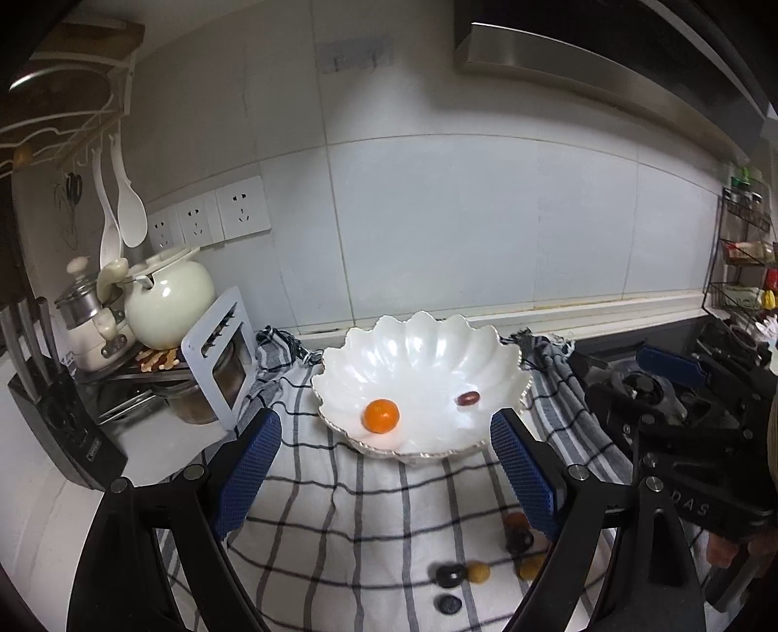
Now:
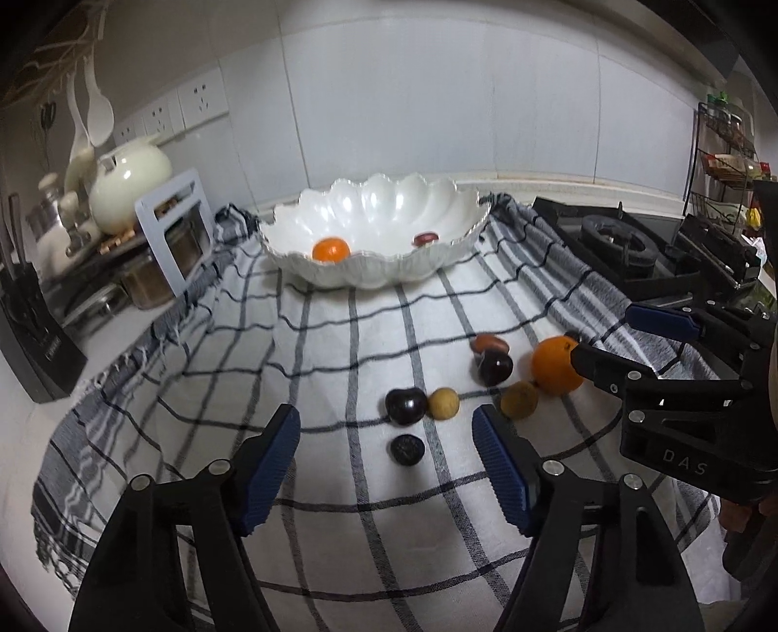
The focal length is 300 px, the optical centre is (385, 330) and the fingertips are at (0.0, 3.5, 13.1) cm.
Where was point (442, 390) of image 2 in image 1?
[477, 565]
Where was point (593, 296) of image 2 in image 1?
[609, 466]
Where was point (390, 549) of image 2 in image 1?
out of view
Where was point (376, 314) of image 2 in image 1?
[424, 484]
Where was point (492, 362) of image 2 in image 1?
[517, 534]
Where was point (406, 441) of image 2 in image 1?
[449, 601]
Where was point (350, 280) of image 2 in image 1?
[406, 462]
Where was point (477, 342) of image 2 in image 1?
[508, 517]
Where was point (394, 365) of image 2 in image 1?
[440, 536]
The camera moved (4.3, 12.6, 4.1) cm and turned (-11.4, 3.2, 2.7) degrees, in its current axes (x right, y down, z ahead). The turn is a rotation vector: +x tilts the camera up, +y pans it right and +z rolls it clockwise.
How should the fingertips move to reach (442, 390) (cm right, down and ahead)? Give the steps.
In image 1: (477, 565)
Lens distortion: too large to triangulate
Depth by eye ≈ 20.3 cm
Right of the camera = (x - centre x) × depth / focal length = (442 - 385) × 20.3 / 300 = 3.9 cm
Down from the camera = (y - centre y) × depth / focal length = (390 - 330) × 20.3 / 300 = 4.1 cm
Offset = (right, down, depth) - fingertips = (3.9, 4.1, 20.3) - (0.0, 3.5, 13.1) = (3.9, 0.6, 7.2) cm
Is that point where the fingertips would close? no
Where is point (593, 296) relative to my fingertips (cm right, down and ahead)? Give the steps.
In image 1: (609, 466)
Lens distortion: too large to triangulate
Depth by eye ≈ 24.4 cm
Right of the camera ≈ 20.7 cm
Down from the camera ≈ -3.4 cm
Offset = (right, down, depth) - fingertips = (20.7, -3.4, 24.4) - (0.0, 3.5, 13.1) = (20.7, -6.9, 11.3) cm
Is that point where the fingertips would close? no
